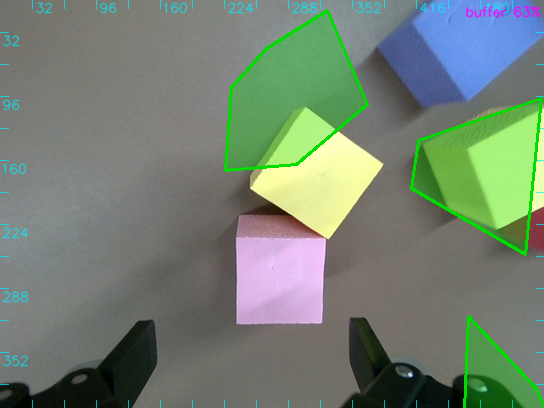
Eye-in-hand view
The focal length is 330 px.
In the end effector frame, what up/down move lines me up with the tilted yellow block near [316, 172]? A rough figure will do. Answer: Around 3 inches up, I think.
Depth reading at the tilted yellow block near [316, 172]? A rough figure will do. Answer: Approximately 8 inches.
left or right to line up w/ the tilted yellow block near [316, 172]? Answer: For the tilted yellow block near [316, 172], it's right.
